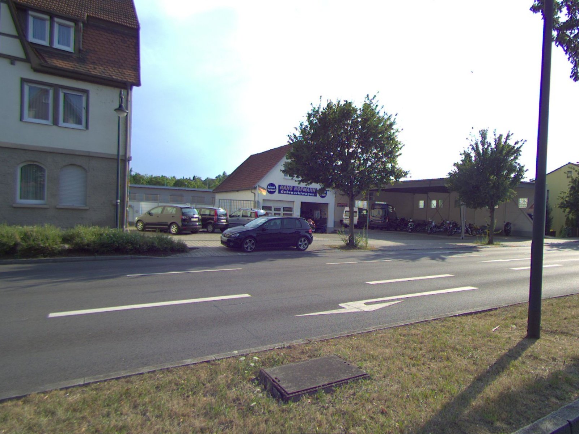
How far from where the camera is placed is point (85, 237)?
1238cm

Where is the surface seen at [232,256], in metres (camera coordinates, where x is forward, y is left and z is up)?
(13.23, 2.08, -1.38)

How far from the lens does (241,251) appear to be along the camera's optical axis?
47.0ft

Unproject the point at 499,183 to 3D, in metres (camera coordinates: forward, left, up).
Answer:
(23.66, -14.56, 2.25)

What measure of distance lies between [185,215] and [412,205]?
39.0m

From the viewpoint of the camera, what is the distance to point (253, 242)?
49.5ft

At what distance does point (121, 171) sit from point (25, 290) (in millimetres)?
9251

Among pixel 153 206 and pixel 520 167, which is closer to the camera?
pixel 520 167

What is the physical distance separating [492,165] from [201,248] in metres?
18.9

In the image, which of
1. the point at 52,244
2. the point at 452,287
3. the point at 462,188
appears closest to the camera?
the point at 452,287

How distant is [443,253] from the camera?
14.9 meters

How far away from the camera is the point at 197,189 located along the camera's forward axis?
5289 centimetres

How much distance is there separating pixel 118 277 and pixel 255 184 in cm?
2163

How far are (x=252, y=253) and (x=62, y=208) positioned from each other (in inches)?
307

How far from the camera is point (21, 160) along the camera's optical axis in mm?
14380

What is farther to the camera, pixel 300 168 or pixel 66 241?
pixel 300 168

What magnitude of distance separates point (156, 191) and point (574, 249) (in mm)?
47290

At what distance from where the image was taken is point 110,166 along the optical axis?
15614mm

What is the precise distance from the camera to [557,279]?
8641 millimetres

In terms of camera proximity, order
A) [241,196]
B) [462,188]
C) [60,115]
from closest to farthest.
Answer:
[60,115]
[462,188]
[241,196]

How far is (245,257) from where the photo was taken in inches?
517

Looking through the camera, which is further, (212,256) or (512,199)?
(512,199)

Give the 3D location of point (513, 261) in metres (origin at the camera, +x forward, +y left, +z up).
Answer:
(12.32, -8.10, -1.55)
